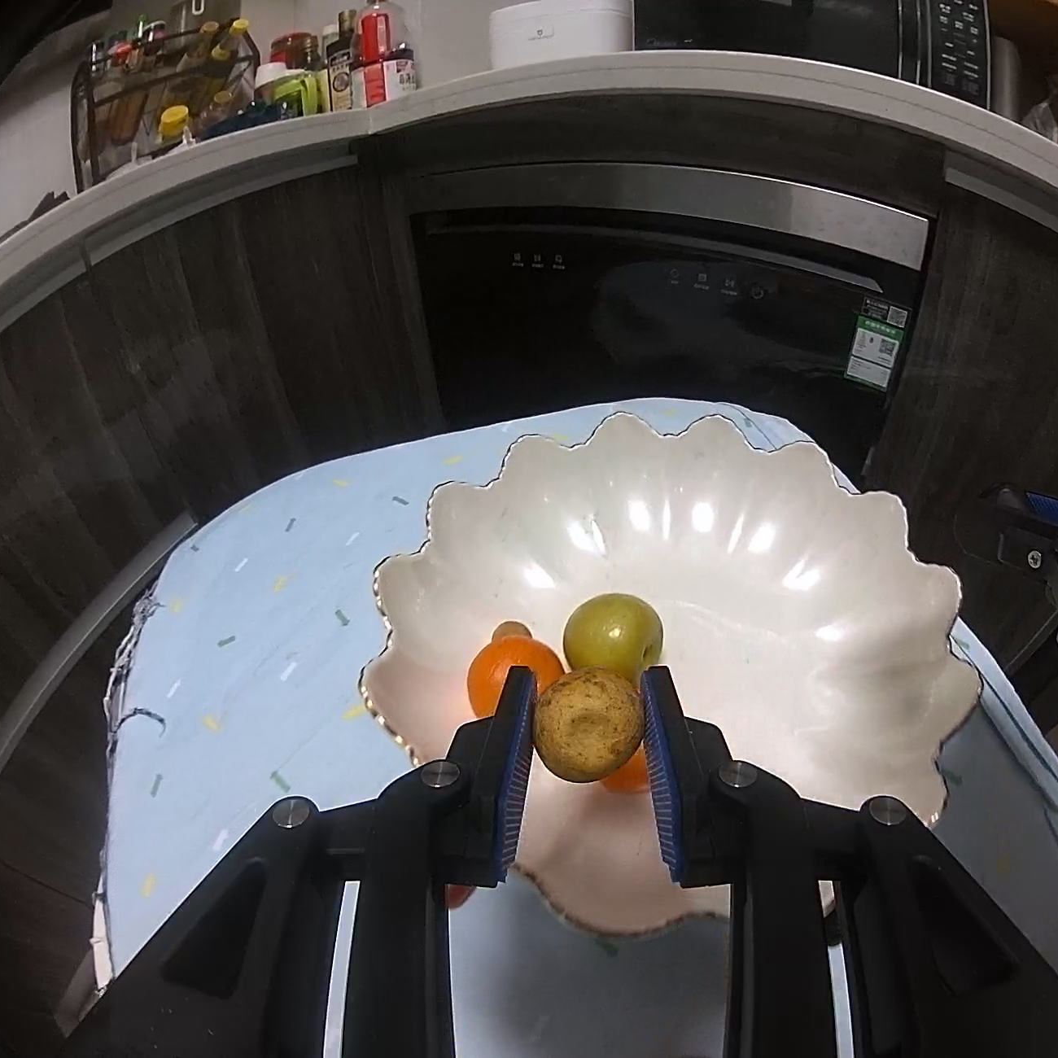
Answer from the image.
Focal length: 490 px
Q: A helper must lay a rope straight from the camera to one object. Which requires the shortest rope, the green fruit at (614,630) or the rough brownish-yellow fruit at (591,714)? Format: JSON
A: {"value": "the rough brownish-yellow fruit"}
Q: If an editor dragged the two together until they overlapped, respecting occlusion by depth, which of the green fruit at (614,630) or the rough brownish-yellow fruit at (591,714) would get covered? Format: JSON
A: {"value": "the green fruit"}
